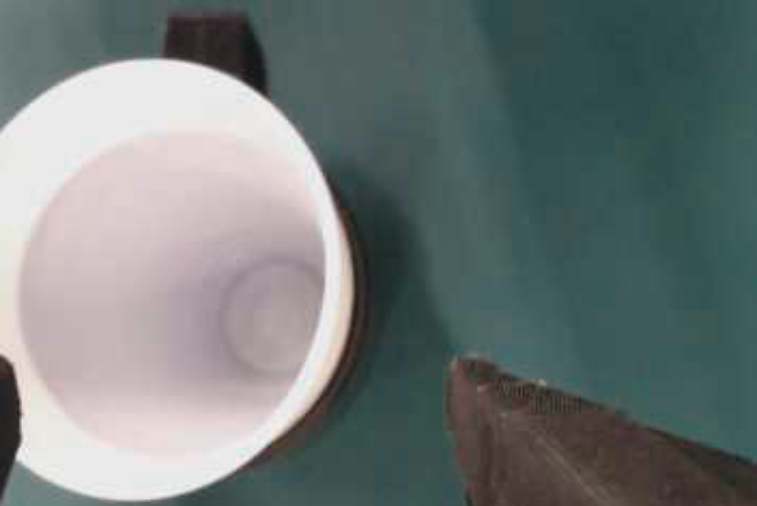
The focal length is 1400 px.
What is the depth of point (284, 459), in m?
0.337
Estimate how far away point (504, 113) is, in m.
0.334
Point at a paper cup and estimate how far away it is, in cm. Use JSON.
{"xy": [153, 280], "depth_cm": 30.6}
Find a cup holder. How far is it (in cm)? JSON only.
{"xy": [338, 313], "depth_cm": 24.9}
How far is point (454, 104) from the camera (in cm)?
33.6
